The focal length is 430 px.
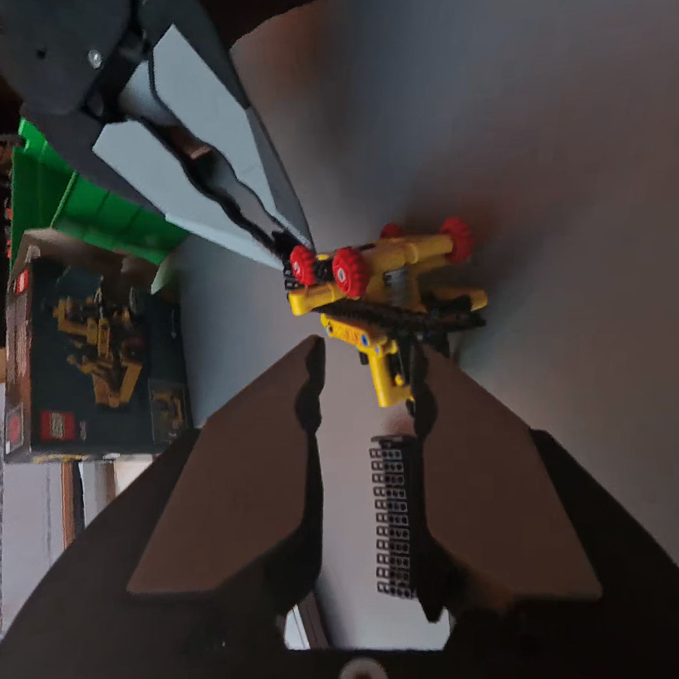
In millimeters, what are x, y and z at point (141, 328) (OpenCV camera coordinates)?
(-167, -5, 391)

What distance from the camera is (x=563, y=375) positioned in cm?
16.3

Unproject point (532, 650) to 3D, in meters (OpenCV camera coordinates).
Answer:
(0.026, 0.042, 0.053)

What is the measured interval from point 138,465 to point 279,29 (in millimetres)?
420

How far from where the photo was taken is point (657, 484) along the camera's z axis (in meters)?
0.134

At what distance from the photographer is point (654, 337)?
0.468 ft

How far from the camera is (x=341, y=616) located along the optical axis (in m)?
0.230

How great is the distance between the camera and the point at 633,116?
15.9 centimetres

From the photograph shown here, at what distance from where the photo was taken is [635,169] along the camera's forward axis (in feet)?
0.513

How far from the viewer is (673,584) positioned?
57 mm

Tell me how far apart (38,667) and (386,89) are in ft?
0.918

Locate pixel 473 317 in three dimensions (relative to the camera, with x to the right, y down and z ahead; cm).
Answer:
(5.3, -0.7, 16.7)

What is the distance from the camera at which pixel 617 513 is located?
0.069 m

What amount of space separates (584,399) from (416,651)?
0.450 ft

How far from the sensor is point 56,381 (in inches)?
12.57
